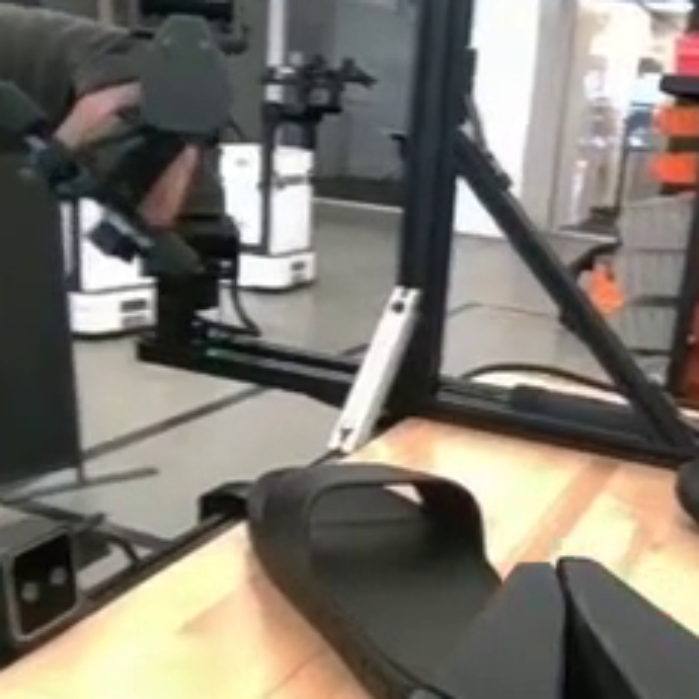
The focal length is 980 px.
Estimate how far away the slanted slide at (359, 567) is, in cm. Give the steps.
True span ≈ 10.8 cm
Endpoints: (305, 615), (454, 485)
Span in the image = √((454 - 305)² + (615 - 485)²) = 198 px
Depth = focal length × true span / span in the image = 980 × 10.8 / 198 = 53.5 cm
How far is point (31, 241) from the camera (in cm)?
223.1
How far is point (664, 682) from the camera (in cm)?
7.4
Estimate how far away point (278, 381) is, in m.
0.864
